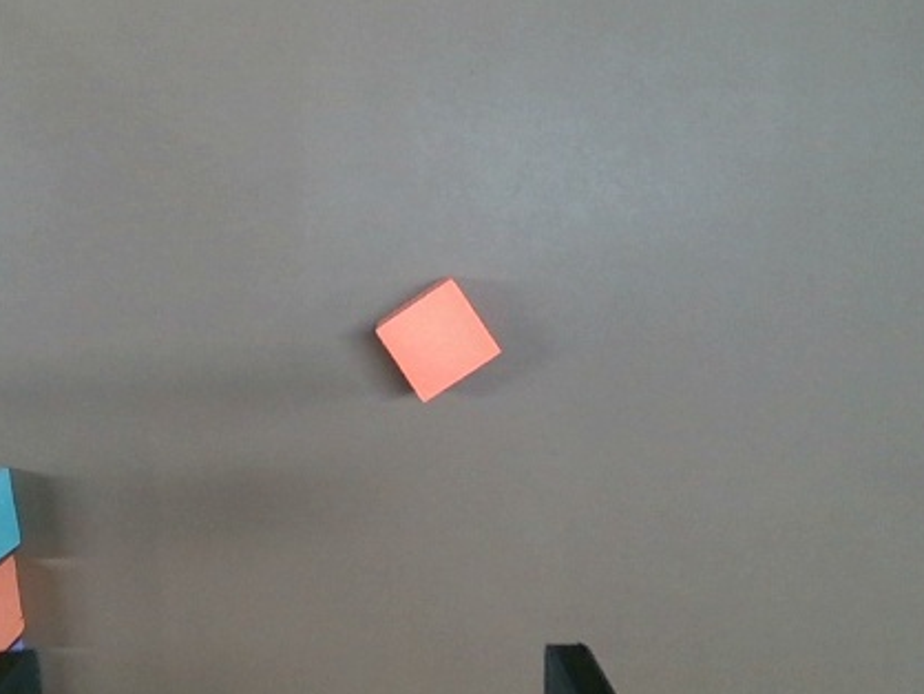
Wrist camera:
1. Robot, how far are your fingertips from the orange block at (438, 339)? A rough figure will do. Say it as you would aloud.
forty-two centimetres
